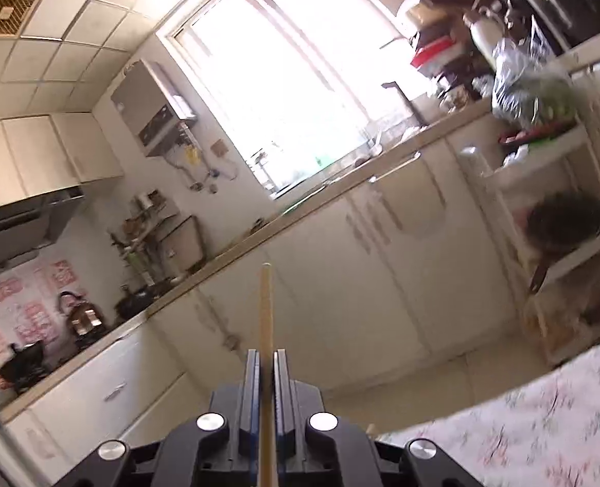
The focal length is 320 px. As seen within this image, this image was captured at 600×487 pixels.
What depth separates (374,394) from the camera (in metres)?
1.143

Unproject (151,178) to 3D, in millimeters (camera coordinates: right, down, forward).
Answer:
(-935, -443, 1849)

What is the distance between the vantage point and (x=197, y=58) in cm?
169.1

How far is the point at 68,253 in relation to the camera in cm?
169.0

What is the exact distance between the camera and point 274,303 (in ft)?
3.990

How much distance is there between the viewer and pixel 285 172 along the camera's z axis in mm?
1705

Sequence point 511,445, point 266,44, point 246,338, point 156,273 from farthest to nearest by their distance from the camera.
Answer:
point 156,273 > point 266,44 > point 246,338 > point 511,445

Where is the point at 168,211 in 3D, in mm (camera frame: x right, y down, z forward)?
(-796, -210, 1818)

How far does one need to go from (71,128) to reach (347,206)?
190.6 cm

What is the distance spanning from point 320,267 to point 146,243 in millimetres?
1280

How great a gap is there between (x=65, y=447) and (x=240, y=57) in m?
2.118

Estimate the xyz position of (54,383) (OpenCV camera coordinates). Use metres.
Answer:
(-0.936, 0.512, 0.851)

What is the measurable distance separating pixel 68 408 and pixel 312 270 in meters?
1.097

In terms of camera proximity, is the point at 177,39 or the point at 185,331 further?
the point at 177,39

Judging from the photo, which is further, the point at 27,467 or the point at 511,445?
the point at 27,467

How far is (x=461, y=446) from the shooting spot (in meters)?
0.293

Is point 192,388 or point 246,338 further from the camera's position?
point 192,388

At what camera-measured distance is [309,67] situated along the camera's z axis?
5.048 feet

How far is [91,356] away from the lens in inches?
41.62

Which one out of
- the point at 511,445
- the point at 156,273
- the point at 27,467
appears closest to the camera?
the point at 511,445

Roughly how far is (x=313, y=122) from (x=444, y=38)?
0.822 meters

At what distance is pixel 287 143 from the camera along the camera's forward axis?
166.3cm

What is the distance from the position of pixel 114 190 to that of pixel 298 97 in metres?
1.404
